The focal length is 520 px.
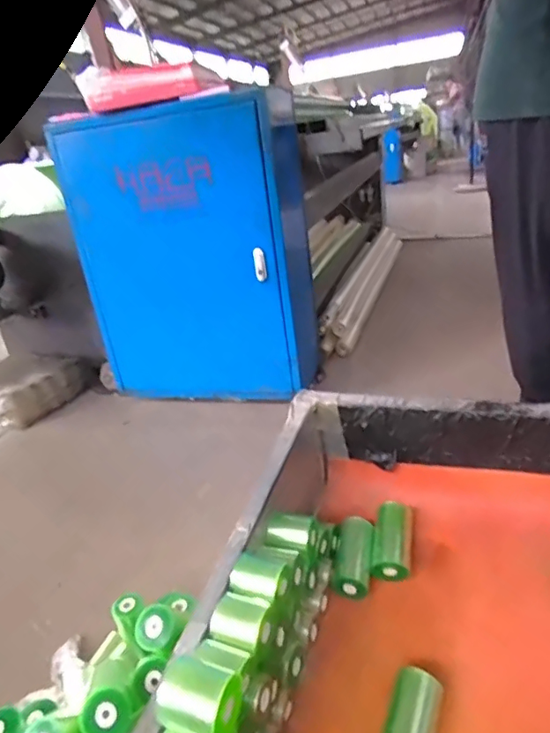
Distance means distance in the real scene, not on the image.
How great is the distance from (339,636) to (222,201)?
1.06m

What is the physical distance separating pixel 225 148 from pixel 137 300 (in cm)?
54.1

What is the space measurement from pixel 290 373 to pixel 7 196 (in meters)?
1.22

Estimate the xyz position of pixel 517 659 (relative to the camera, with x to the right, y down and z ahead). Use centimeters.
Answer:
(32.8, 39.6, 69.7)

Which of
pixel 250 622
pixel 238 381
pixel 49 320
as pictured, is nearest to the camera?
pixel 250 622

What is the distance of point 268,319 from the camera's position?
1.50 metres

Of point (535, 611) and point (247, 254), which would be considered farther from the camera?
point (247, 254)

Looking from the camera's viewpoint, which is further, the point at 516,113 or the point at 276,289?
the point at 276,289

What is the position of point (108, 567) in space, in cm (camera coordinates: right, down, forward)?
(-37.2, 45.1, 115.7)

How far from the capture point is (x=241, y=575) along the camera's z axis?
0.69 m

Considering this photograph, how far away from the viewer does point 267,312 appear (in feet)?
4.89

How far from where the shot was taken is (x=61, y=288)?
75.20 inches

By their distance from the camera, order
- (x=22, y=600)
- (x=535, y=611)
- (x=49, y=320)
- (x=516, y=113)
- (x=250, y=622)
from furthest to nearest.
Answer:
(x=49, y=320) → (x=22, y=600) → (x=516, y=113) → (x=535, y=611) → (x=250, y=622)

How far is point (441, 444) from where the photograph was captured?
3.032 feet

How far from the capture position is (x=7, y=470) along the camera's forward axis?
157.2cm

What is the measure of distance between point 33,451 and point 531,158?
1558 millimetres

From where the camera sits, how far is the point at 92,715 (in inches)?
22.28

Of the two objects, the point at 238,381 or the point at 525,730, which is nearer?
the point at 525,730

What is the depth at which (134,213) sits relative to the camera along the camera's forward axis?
144.5cm

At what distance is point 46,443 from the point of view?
167.2 cm

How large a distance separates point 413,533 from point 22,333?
1.69m

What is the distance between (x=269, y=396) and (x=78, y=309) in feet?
2.79

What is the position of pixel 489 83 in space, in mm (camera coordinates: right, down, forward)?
(416, -549, 1001)
